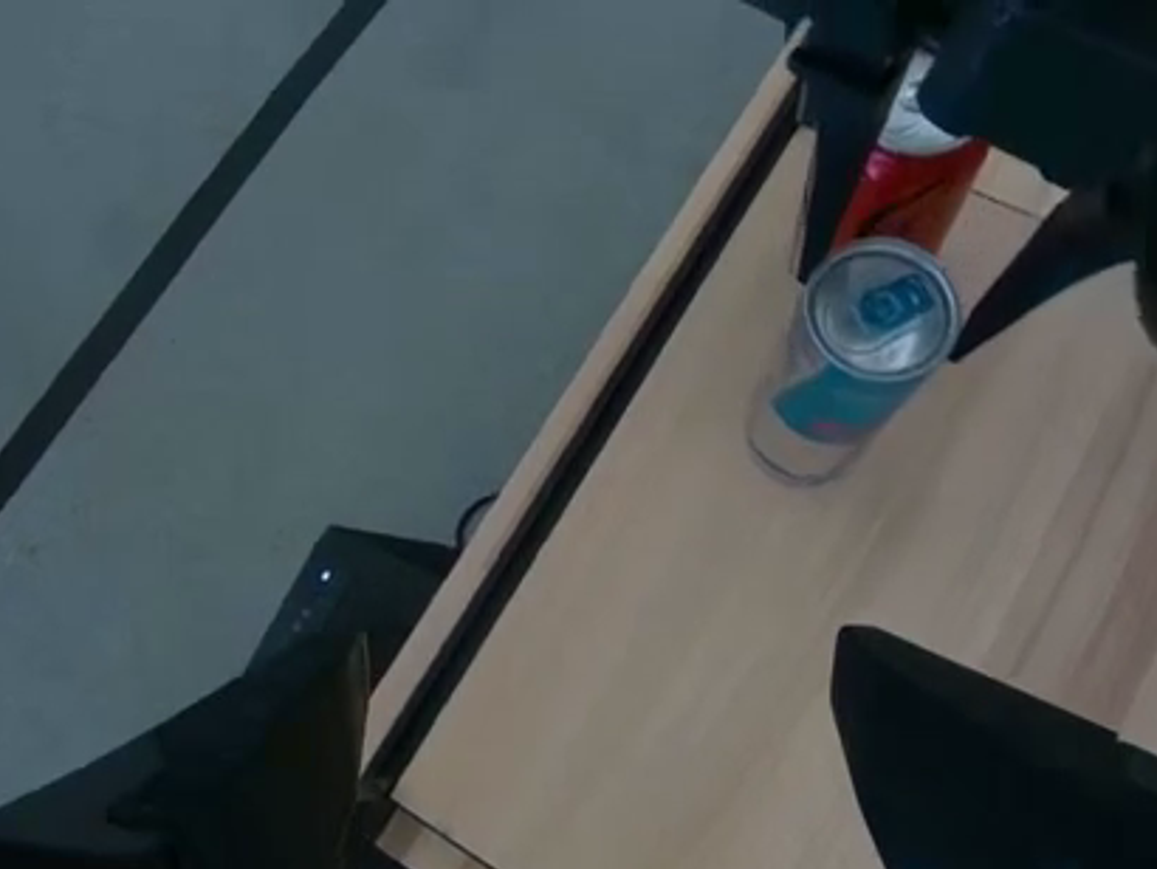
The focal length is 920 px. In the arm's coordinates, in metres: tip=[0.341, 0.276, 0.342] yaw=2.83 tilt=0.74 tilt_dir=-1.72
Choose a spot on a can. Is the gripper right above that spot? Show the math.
Can: pixel (879, 320)
Spot straight below the gripper: (678, 822)
Error right in the picture ≈ 0.078 m
Error up in the picture ≈ 0.150 m
Picture right, in the arm's axes = (cos(yaw), sin(yaw)) = (cos(2.83), sin(2.83)) = (-0.952, 0.307)
Picture up, in the arm's axes = (-sin(yaw), cos(yaw)) = (-0.307, -0.952)
Move = error right × picture right + error up × picture up = 0.078 × (-0.952, 0.307) + 0.150 × (-0.307, -0.952) = (-0.120, -0.119) m
New position = tip + move = (0.341, 0.276) + (-0.120, -0.119) = (0.221, 0.157) m
Distance to move = √((-0.120)² + (-0.119)²) = 0.169 m
Lined up (within 0.02 m)? 0.169 ≥ 0.02, so no
